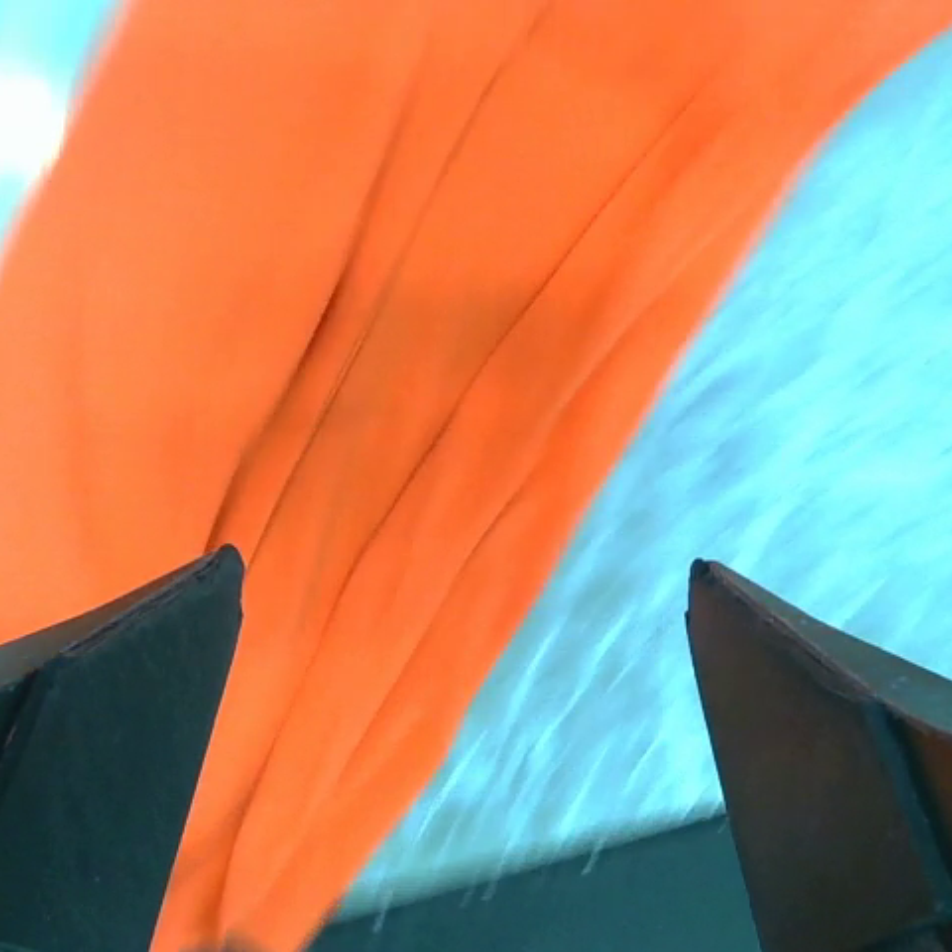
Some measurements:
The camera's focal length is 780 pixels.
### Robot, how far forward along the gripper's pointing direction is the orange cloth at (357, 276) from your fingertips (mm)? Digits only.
133

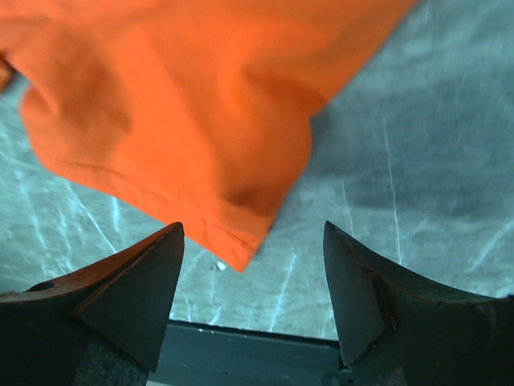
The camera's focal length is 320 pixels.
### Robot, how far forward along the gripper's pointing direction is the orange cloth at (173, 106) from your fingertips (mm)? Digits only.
47

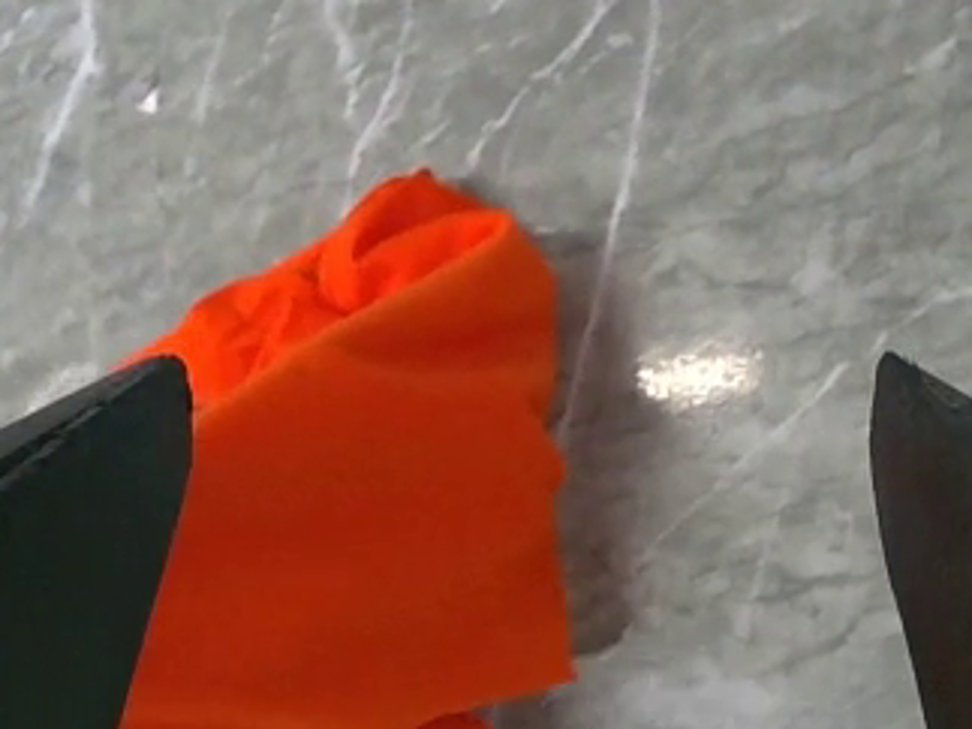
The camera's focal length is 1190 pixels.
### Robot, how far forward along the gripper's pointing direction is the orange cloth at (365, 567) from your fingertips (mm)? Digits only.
56

